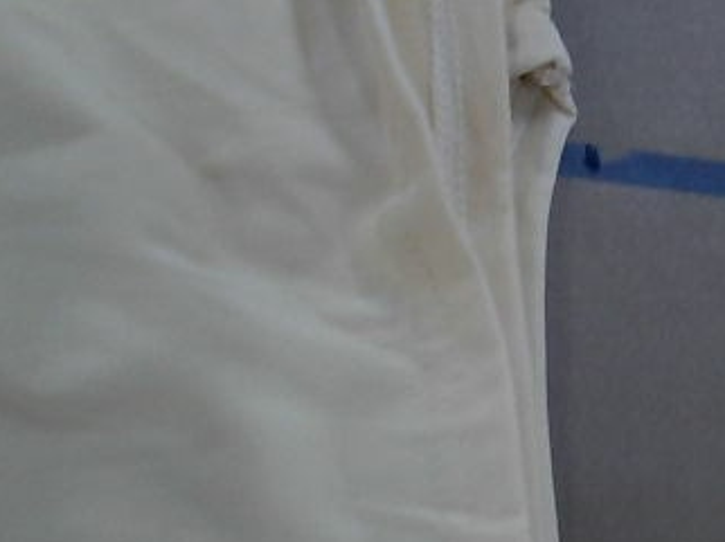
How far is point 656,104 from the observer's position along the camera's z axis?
0.859 feet

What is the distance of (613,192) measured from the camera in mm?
251

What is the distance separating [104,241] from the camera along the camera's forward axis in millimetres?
244

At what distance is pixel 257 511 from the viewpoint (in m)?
0.22

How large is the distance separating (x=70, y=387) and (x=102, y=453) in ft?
0.05

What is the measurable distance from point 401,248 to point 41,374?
8.2 centimetres

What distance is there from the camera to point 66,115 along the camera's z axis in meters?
0.26

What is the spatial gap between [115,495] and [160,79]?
0.10 m

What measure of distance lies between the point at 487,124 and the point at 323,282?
0.06 metres

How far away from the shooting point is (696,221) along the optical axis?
0.25m

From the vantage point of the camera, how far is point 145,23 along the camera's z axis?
10.64 inches

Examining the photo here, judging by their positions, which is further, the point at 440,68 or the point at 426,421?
the point at 440,68

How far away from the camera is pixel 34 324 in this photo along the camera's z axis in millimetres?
235

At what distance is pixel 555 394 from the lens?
0.23 metres

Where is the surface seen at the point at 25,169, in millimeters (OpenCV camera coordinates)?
(-76, -23, 252)

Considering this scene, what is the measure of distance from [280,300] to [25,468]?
0.06m

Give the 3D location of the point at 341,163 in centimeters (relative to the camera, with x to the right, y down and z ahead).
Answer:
(-0.5, -2.6, 25.3)

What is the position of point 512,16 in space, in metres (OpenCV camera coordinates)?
(0.039, -0.066, 0.272)

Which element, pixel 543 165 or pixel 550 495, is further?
pixel 543 165

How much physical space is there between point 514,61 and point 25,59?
11.8cm

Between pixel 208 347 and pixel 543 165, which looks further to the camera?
pixel 543 165
